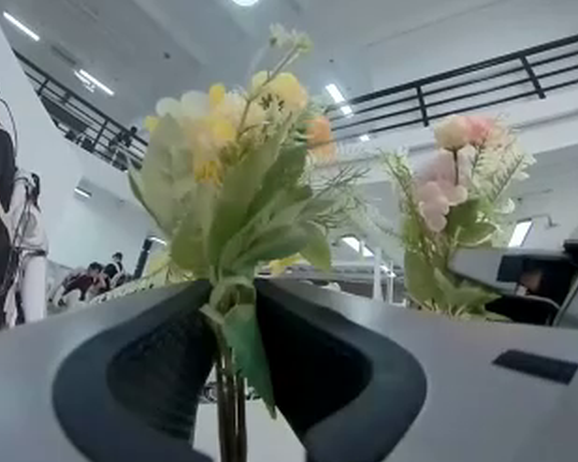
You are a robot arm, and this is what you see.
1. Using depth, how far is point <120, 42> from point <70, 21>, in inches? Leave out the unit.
56.0
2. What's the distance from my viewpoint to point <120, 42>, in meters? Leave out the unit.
4.765
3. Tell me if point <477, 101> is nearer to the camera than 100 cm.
No
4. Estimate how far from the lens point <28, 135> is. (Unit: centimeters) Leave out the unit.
216.1
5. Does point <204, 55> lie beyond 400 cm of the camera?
Yes
